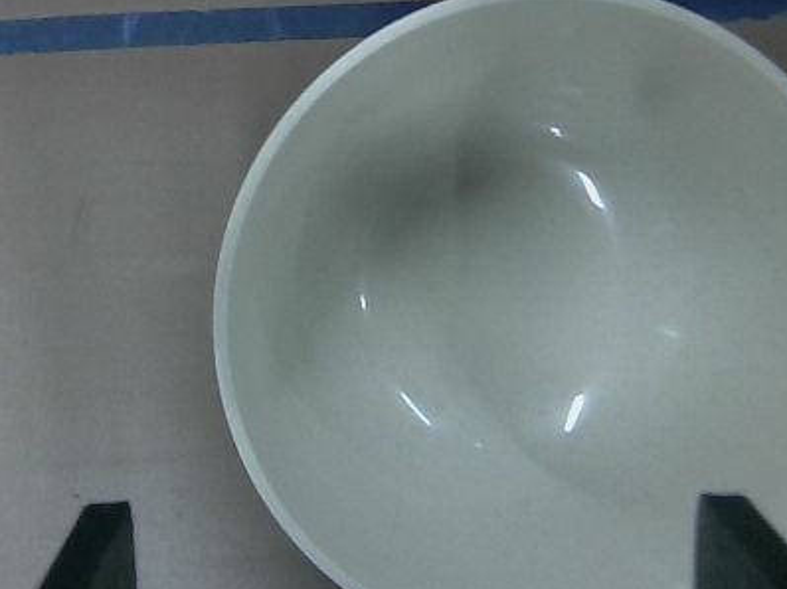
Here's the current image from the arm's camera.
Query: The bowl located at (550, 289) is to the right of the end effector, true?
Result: yes
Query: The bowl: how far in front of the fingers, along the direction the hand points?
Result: 11.3 cm
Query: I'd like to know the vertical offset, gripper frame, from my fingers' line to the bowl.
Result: up by 1.5 cm
